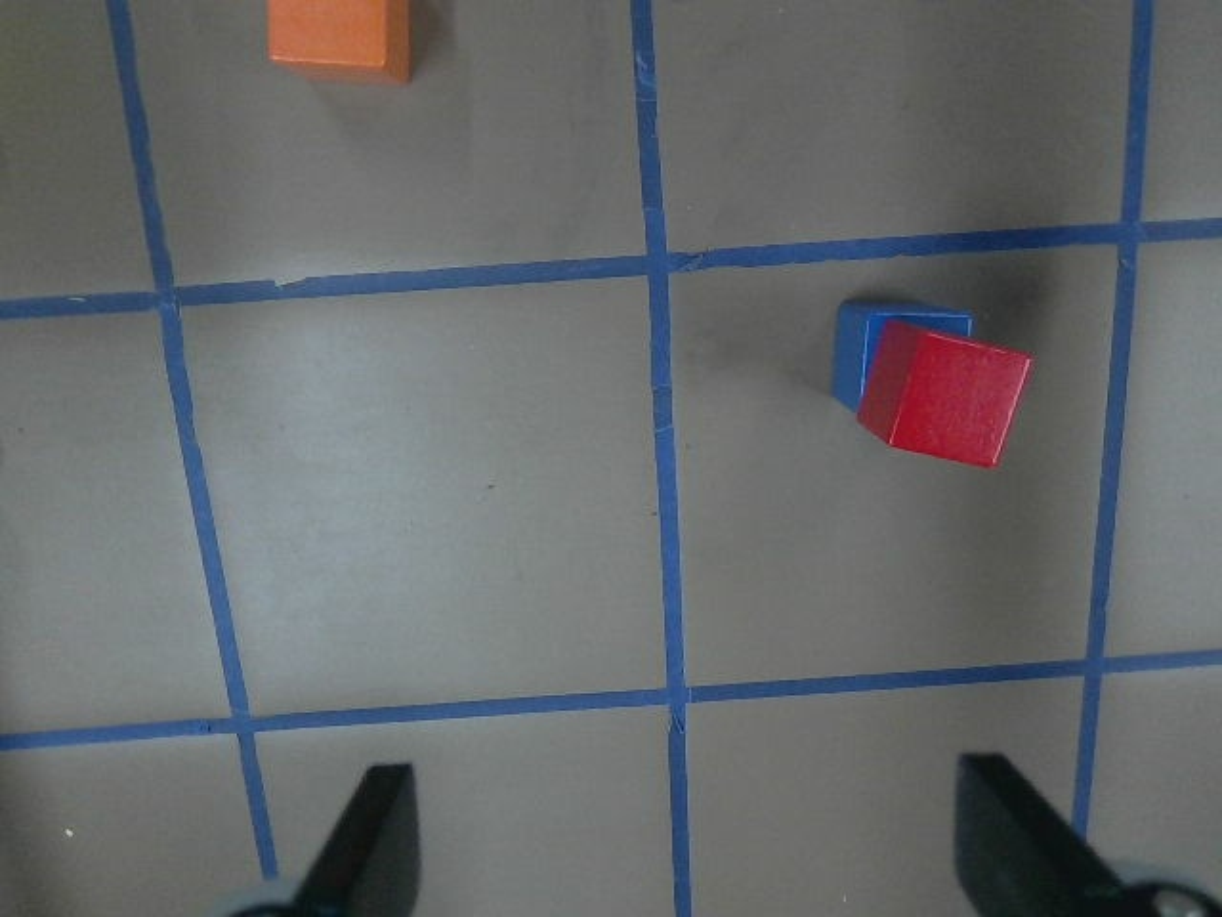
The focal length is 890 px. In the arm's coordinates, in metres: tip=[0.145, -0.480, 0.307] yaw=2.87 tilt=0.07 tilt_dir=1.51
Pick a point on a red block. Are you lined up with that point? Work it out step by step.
Red block: pixel (944, 392)
Where the gripper would land: (629, 459)
Gap right in the image ≈ 0.127 m
Gap up in the image ≈ 0.044 m
Image right, in the arm's axes = (cos(yaw), sin(yaw)) = (cos(2.87), sin(2.87)) = (-0.963, 0.268)
Image up, in the arm's axes = (-sin(yaw), cos(yaw)) = (-0.268, -0.963)
Move = gap right × image right + gap up × image up = 0.127 × (-0.963, 0.268) + 0.044 × (-0.268, -0.963) = (-0.134, -0.008) m
New position = tip + move = (0.145, -0.480) + (-0.134, -0.008) = (0.011, -0.488) m
Length of the move = √((-0.134)² + (-0.008)²) = 0.134 m
Lined up (within 0.02 m)? 0.134 ≥ 0.02, so no
